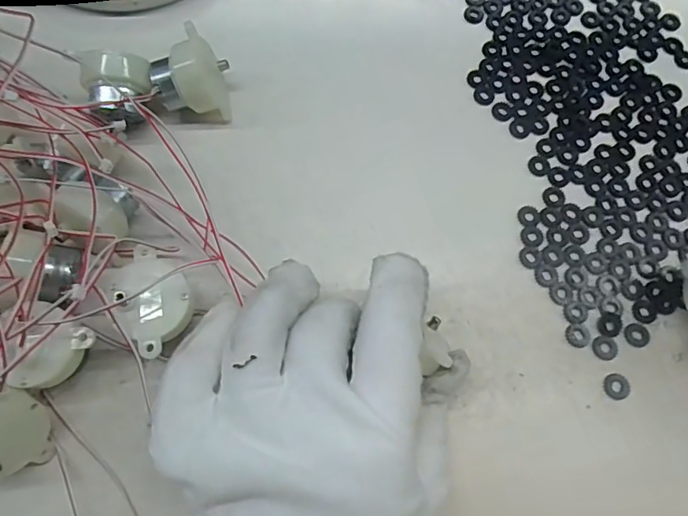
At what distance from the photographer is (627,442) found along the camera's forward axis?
21.6 cm

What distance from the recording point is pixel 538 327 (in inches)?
9.21

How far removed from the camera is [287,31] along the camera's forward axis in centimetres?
27.9

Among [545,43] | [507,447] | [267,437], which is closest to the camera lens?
[267,437]

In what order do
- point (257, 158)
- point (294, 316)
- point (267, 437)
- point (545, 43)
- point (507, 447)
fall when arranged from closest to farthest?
1. point (267, 437)
2. point (294, 316)
3. point (507, 447)
4. point (257, 158)
5. point (545, 43)

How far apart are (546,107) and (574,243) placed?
0.074 m

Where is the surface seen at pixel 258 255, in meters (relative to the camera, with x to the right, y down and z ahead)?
(-0.038, -0.001, 0.234)

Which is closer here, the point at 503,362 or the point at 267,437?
the point at 267,437

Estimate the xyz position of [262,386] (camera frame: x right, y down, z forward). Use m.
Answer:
(-0.027, 0.042, 0.170)

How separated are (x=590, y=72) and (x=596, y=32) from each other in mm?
28

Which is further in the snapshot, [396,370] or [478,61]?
[478,61]

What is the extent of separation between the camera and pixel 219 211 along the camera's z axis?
0.789 ft

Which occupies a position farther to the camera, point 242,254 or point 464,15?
point 464,15

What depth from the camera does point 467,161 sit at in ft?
0.849

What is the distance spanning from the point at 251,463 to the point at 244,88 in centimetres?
18.3

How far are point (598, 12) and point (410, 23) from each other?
10.5 centimetres

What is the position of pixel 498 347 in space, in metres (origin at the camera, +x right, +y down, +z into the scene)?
(0.068, 0.039, 0.230)

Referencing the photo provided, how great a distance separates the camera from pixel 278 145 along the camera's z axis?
0.847 ft

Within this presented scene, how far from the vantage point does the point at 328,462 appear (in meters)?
0.160

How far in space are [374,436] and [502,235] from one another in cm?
12.5

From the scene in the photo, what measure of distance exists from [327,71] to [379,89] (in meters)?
0.029

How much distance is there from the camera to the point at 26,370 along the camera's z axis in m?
0.190

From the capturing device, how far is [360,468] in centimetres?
16.0
